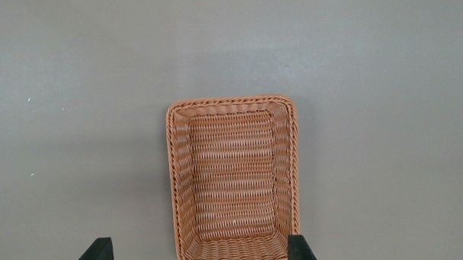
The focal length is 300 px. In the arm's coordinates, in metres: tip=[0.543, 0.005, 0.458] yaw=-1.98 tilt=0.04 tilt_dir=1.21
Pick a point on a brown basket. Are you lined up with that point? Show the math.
Brown basket: at (233, 145)
Spot straight below the gripper: (223, 136)
Gap right in the image ≈ 0.020 m
Gap up in the image ≈ -0.018 m
Image right, in the arm's axes = (cos(yaw), sin(yaw)) = (cos(-1.98), sin(-1.98)) = (-0.398, -0.917)
Image up, in the arm's axes = (-sin(yaw), cos(yaw)) = (0.917, -0.398)
Move = gap right · image right + gap up · image up = 0.020 · (-0.398, -0.917) + (-0.018) · (0.917, -0.398) = (-0.024, -0.011) m
Goal = tip + move = (0.543, 0.005) + (-0.024, -0.011) = (0.519, -0.006) m
Distance to move = √((-0.024)² + (-0.011)²) = 0.026 m
Lined up (within 0.02 m)? 0.026 ≥ 0.02, so no
